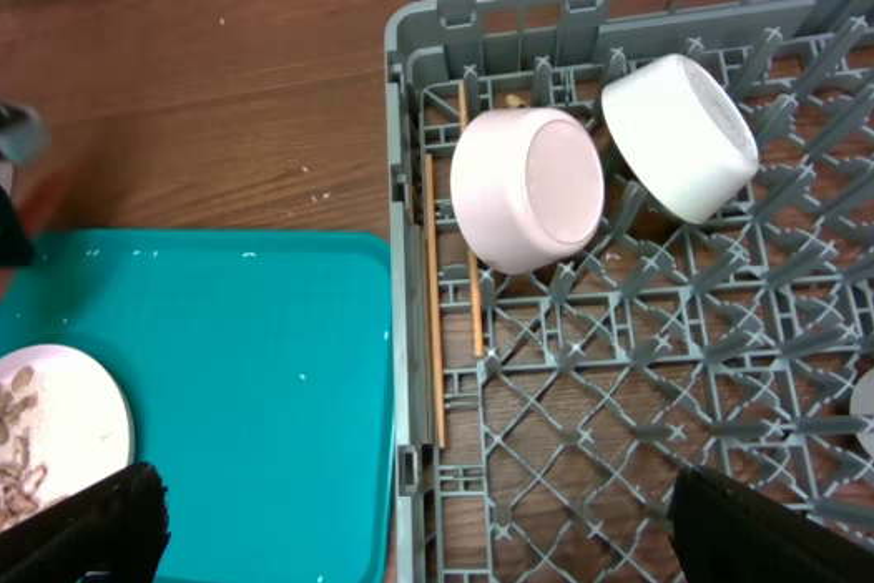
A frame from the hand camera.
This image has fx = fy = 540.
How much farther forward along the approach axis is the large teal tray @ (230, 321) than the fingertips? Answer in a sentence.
The large teal tray lies ahead of the gripper tips, along the gripper axis, by 348 mm.

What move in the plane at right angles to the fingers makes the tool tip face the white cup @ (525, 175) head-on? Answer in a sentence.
The in-plane displacement between the gripper axis and the white cup @ (525, 175) amounts to 64 mm to the right and 2 mm up.

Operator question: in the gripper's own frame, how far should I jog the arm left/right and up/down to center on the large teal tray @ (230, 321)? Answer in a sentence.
The in-plane displacement from the gripper axis to the large teal tray @ (230, 321) amounts to 168 mm to the left and 145 mm down.

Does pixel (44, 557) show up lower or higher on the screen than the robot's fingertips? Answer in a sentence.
In the 2D image, pixel (44, 557) appears lower than the robot's fingertips.

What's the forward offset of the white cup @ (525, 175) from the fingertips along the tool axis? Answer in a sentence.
The approach depth from the fingertips to the white cup @ (525, 175) is about 260 mm.

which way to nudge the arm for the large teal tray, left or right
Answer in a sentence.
Measured against the claw, the large teal tray lies left.

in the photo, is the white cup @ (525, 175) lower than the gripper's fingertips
No.

